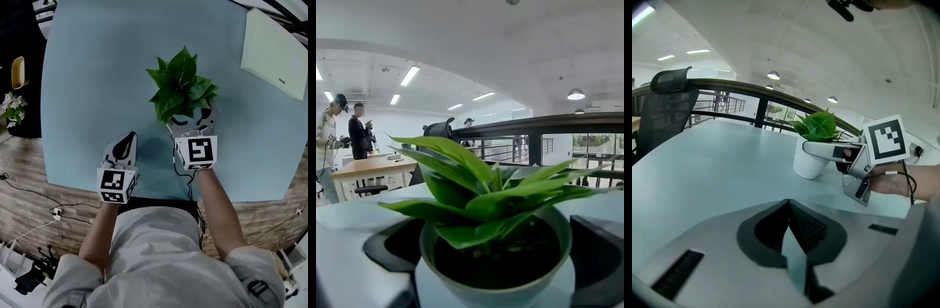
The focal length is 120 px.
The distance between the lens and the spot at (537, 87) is 4.11 metres.
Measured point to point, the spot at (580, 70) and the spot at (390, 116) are 8.50 metres apart.
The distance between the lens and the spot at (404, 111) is 6.39 metres.
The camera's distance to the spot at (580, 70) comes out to 2.72 metres.
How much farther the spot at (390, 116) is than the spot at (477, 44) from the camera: 3.99 metres.
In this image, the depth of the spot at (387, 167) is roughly 1.04 metres.
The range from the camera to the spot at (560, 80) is 3.66 metres.
